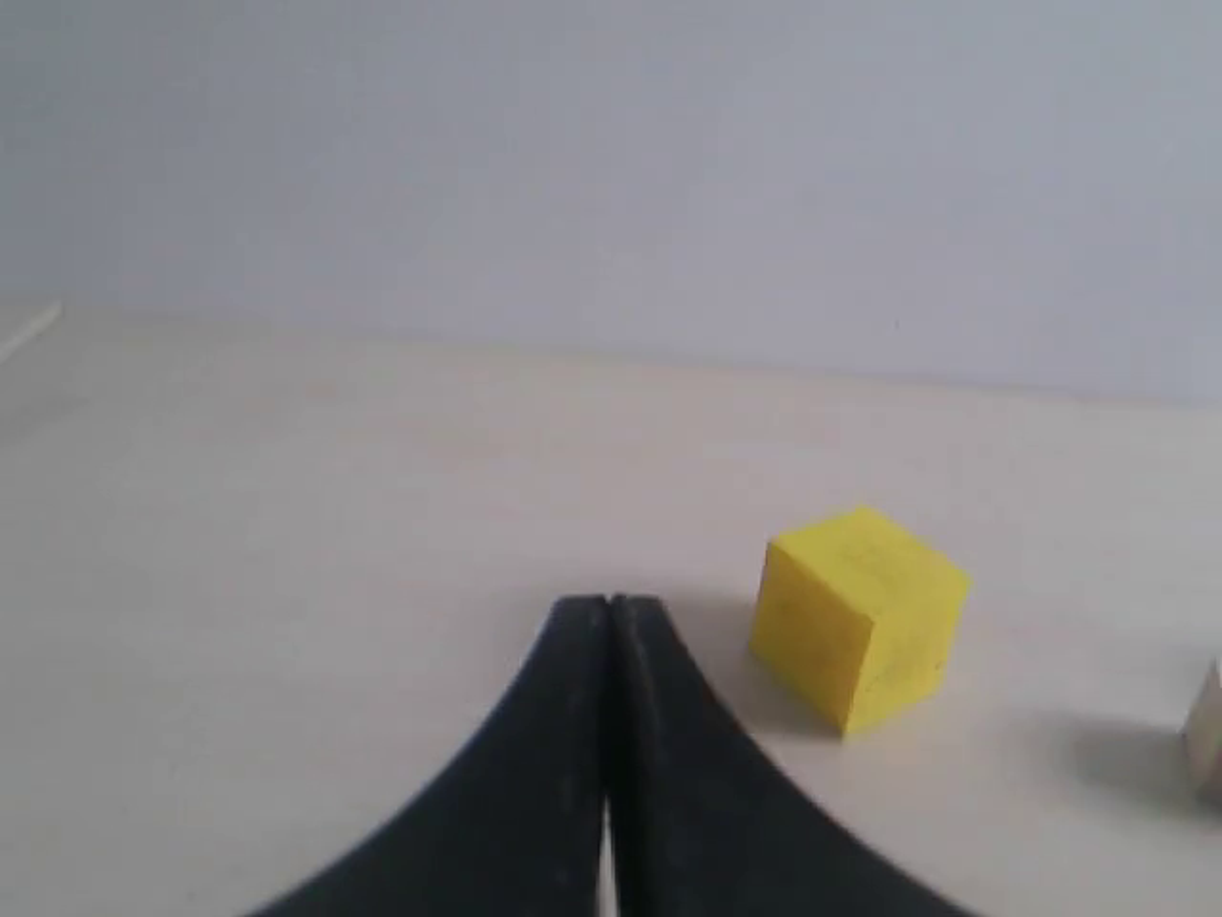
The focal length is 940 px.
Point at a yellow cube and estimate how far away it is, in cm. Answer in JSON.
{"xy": [858, 614], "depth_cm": 36.7}
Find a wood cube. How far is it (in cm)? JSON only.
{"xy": [1207, 730], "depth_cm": 37.9}
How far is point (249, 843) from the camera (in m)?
0.33
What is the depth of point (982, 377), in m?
0.70
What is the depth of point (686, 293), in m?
0.67
